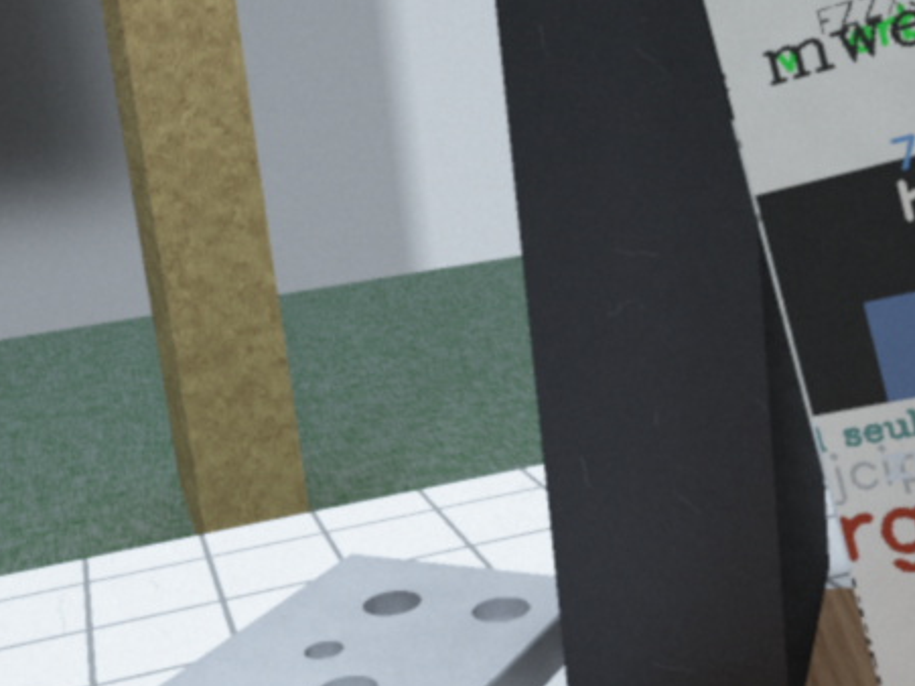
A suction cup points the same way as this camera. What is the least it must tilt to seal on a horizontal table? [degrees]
77°
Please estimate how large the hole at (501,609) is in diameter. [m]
0.012 metres
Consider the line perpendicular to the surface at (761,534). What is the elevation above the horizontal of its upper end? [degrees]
0°
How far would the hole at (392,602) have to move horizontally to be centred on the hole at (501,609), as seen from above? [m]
0.024 metres
